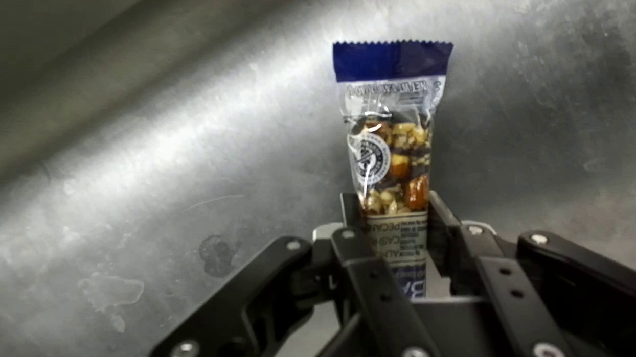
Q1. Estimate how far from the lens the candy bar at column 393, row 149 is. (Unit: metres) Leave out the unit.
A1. 0.14

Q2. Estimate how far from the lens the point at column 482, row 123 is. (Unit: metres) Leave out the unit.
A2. 0.18

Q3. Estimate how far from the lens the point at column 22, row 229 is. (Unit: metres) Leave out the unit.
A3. 0.21

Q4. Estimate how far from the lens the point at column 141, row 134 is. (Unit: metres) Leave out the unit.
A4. 0.19

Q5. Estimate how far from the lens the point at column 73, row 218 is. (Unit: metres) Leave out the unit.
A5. 0.20

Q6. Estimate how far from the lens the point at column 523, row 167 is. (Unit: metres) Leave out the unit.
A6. 0.18

